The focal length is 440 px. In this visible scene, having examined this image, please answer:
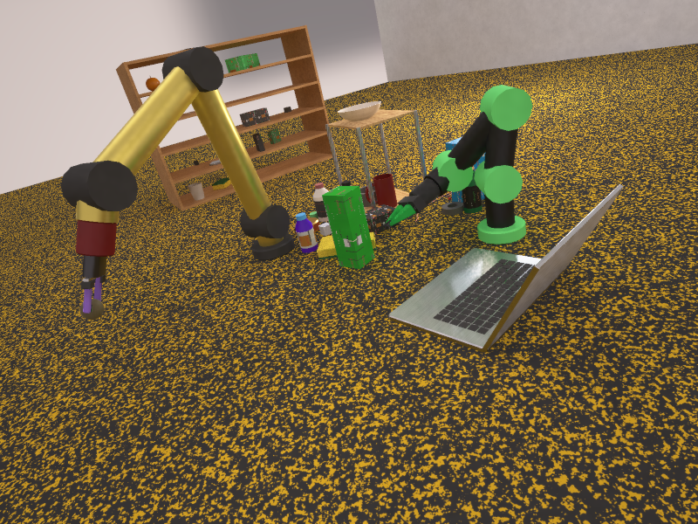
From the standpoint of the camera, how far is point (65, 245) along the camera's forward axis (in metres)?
2.037

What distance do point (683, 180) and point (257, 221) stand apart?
118.4 centimetres

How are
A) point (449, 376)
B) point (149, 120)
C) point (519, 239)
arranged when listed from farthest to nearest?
point (519, 239) > point (149, 120) > point (449, 376)

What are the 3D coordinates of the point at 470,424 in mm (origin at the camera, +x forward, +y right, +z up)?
(628, 172, -230)

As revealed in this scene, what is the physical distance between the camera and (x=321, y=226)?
4.647 ft

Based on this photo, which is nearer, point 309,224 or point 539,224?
point 539,224

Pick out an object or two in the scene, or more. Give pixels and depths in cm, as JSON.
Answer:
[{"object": "sponge", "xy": [326, 248], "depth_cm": 124.7}, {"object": "bottle", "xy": [305, 234], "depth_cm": 130.1}, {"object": "mug", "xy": [384, 190], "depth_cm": 147.1}]

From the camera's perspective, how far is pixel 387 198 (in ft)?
4.863

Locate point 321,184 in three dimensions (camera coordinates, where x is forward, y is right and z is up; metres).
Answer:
(1.511, -0.094, 0.263)

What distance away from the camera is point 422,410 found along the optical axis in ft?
2.201

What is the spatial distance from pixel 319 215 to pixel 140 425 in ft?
3.031

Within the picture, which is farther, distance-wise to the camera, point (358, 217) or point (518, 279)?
point (358, 217)

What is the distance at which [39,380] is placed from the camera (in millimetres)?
1001

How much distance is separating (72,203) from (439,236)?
34.59 inches

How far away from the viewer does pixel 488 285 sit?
0.924m

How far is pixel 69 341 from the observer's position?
114.2 centimetres

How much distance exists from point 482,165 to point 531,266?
295 mm

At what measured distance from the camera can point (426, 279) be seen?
3.376 feet
